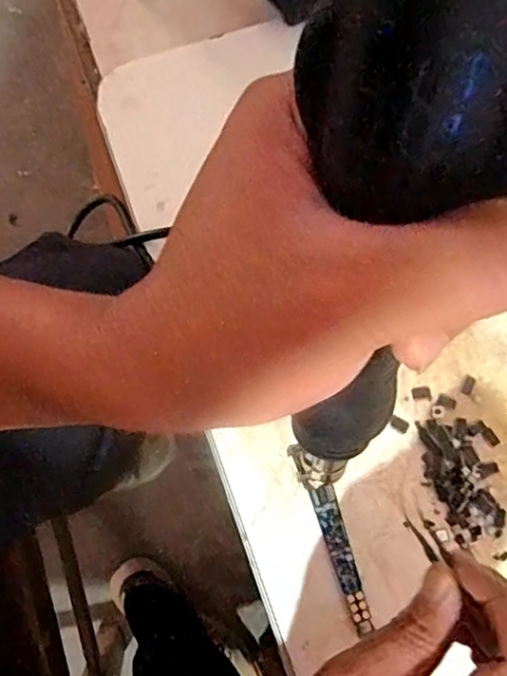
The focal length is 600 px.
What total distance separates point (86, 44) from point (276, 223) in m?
0.341

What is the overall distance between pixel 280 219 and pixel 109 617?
969mm

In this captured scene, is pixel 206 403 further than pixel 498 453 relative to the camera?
No

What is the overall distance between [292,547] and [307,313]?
233 millimetres

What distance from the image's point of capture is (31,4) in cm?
111.3

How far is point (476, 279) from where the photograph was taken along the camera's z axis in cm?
12.3

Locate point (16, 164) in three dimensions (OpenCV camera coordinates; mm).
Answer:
(-435, -317, 1048)

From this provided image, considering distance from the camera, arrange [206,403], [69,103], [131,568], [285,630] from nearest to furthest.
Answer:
[206,403] < [285,630] < [131,568] < [69,103]

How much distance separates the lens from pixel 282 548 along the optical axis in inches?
13.03

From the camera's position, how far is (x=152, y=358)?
15.9 centimetres

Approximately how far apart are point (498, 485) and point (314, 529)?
0.351ft

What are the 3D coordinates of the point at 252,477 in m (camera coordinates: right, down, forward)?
(-0.002, 0.078, 0.337)

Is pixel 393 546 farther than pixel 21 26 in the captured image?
No

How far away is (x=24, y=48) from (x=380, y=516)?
112.2cm

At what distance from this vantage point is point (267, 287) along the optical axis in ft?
0.435

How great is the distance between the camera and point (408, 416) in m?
0.355

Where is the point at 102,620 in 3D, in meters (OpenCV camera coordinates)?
(-0.246, 0.456, 0.931)

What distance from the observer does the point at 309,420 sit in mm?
252

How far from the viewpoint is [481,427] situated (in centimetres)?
36.1

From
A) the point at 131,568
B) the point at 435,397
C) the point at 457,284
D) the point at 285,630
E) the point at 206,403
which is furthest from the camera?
the point at 131,568

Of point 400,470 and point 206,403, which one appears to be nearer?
point 206,403

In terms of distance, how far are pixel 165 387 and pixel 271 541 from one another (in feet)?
0.654

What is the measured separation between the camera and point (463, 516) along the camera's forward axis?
0.347 meters
